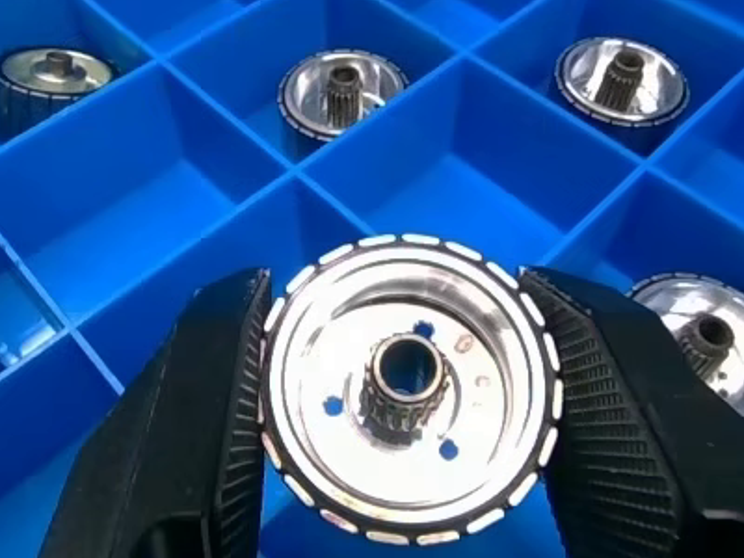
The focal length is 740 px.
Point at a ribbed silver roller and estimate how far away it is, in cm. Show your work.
Pixel: (413, 389)
Edges: (412, 235), (412, 542)
Size in pixels = 542 − 235 = 307 px
True size ≈ 3.6 cm
Distance = focal length × true size ÷ size in pixels = 740 × 3.6 ÷ 307 = 8.7 cm
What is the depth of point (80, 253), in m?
0.182
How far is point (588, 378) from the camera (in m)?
0.079
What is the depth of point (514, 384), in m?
0.085
